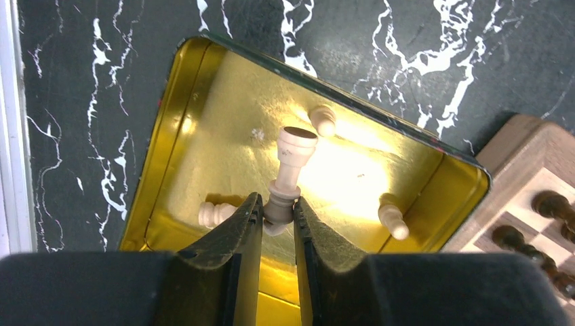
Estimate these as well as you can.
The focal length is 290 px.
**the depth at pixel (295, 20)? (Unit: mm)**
173 millimeters

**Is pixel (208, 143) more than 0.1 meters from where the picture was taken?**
yes

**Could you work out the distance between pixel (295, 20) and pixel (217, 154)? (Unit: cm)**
9.8 centimeters

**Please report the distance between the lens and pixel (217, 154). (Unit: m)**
0.200 meters

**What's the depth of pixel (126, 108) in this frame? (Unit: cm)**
19.5 centimeters

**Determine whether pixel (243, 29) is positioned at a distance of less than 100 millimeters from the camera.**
no

